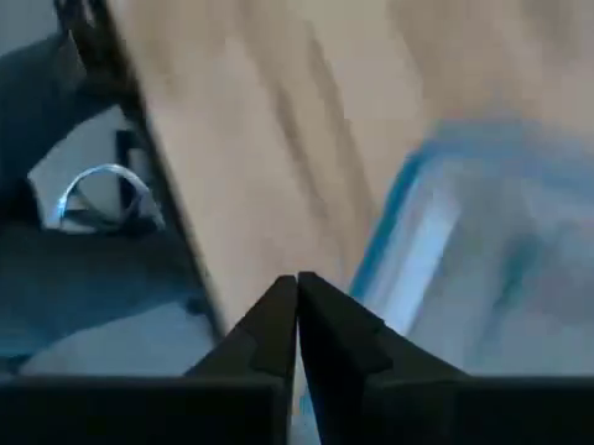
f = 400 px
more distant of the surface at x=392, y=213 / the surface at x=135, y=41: surface at x=135, y=41
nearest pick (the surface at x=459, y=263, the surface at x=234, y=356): surface at x=234, y=356
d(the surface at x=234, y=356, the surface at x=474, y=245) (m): 0.20
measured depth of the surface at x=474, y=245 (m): 0.23
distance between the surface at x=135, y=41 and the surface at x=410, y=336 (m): 0.29
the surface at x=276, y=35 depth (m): 0.26
